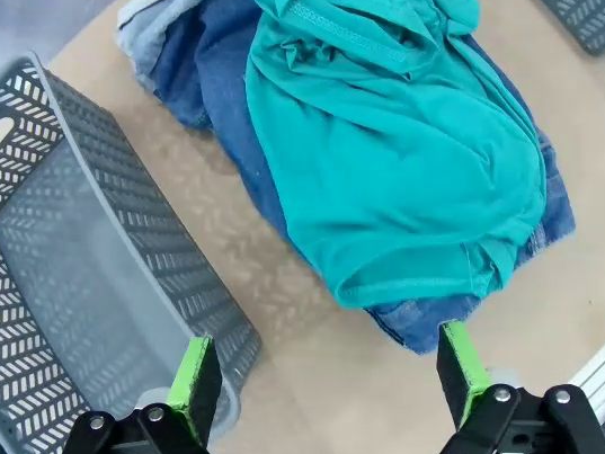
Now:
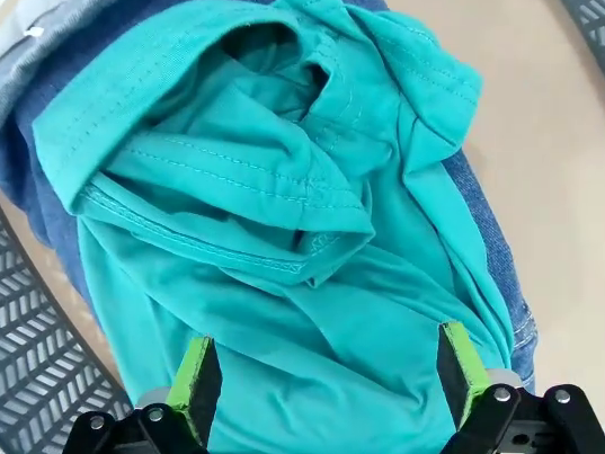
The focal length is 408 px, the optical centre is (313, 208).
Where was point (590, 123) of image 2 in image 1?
[557, 49]
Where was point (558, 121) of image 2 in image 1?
[534, 48]
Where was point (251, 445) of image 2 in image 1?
[374, 208]
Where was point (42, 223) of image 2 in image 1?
[188, 101]
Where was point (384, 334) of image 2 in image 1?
[455, 106]
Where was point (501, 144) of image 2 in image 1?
[500, 62]
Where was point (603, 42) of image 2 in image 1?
out of view
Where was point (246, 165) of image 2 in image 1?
out of view
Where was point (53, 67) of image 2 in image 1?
out of view
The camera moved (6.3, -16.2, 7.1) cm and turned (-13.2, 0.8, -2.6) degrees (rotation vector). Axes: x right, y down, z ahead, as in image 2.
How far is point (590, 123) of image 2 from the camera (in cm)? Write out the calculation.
Match in image 1: (557, 49)
Lens distortion: too large to triangulate
Depth ≈ 22.1 cm
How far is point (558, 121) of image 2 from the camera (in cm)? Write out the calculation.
Match in image 1: (534, 48)
Lens distortion: too large to triangulate
Depth ≈ 22.3 cm
